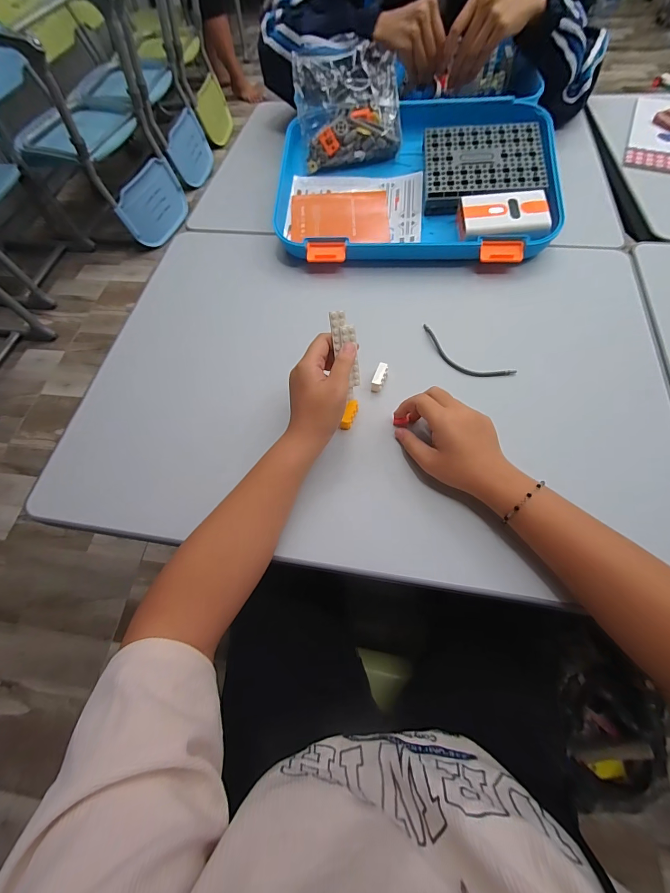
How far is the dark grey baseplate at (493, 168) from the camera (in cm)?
54.9
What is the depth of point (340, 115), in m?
0.522
